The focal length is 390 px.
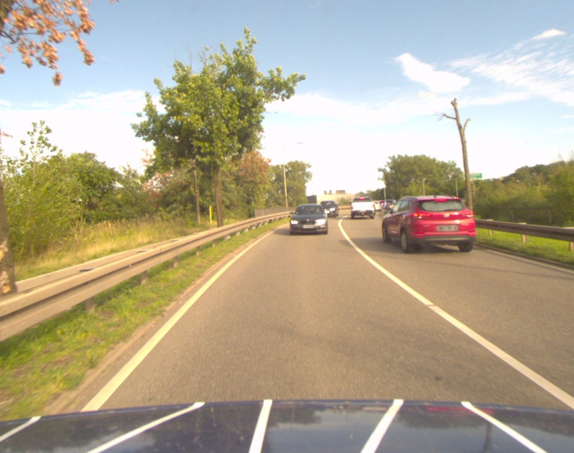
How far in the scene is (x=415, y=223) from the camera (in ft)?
34.0

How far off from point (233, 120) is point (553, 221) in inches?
516

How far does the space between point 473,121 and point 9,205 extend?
57.2ft

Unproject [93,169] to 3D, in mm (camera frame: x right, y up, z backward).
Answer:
(-10744, 3159, -20634)

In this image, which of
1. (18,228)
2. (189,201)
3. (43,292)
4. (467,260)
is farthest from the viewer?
(189,201)

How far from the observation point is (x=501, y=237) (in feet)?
44.0

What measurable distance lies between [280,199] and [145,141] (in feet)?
107

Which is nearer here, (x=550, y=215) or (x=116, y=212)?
(x=550, y=215)

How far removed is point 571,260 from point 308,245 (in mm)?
7903

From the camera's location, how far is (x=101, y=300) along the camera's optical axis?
476cm

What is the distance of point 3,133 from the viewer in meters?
18.5

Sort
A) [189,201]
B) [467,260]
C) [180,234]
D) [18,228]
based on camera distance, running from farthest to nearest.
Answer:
[189,201], [180,234], [18,228], [467,260]

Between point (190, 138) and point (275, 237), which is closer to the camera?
point (190, 138)

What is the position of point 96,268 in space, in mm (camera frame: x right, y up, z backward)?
(-5635, -1206, -11155)

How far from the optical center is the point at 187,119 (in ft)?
45.9

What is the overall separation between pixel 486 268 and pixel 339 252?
432 centimetres

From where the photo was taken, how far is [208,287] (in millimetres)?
7755

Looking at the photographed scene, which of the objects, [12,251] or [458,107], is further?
[458,107]

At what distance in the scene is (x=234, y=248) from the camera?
13350mm

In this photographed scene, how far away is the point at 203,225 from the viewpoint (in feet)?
76.5

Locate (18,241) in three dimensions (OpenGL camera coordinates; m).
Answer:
(-9.32, -0.51, -12.92)

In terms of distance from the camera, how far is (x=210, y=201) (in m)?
27.3

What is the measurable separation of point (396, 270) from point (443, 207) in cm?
234
